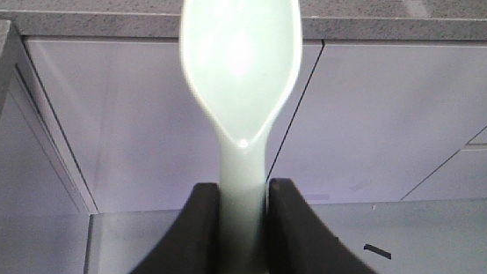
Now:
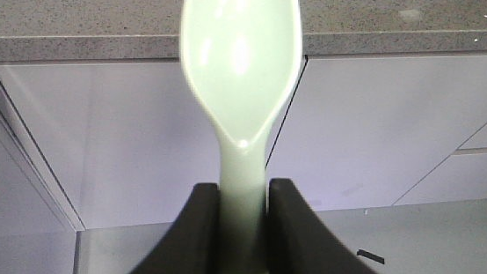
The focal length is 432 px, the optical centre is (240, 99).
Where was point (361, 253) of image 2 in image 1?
[368, 247]
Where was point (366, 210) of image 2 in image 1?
[373, 205]
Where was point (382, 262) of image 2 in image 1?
[389, 257]
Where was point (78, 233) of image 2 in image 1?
[91, 216]
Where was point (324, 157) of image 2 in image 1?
[335, 147]
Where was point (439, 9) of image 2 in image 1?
out of view
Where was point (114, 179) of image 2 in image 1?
[130, 161]
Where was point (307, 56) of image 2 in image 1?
[323, 41]
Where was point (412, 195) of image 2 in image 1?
[420, 190]
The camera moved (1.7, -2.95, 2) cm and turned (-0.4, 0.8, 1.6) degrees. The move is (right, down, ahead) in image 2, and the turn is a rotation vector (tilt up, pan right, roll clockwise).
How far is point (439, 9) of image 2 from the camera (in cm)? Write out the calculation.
Match in image 1: out of view, so can't triangulate
Depth by eye ~ 58.0 cm
